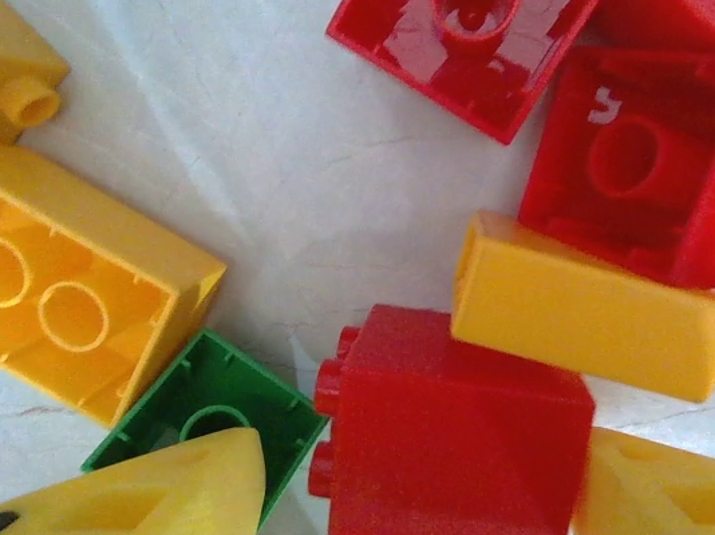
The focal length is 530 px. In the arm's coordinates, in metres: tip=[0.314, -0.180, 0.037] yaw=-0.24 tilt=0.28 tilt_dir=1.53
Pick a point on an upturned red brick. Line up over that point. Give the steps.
Upturned red brick: at (475, 15)
Going straight down, the gripper lands at: (411, 455)
Gap right in the picture: about 0.012 m
Gap up in the picture: about 0.075 m
Picture right, in the arm's axes = (cos(yaw), sin(yaw)) = (cos(-0.24), sin(-0.24)) = (0.971, -0.238)
Picture up, in the arm's axes = (-sin(yaw), cos(yaw)) = (0.238, 0.971)
Move = gap right * picture right + gap up * picture up = 0.012 * (0.971, -0.238) + 0.075 * (0.238, 0.971) = (0.030, 0.070) m
New position = tip + move = (0.314, -0.180) + (0.030, 0.070) = (0.344, -0.110) m
Distance to move = sqrt(0.030^2 + 0.070^2) = 0.076 m
Lined up already (within 0.02 m)? 0.076 >= 0.02, so no
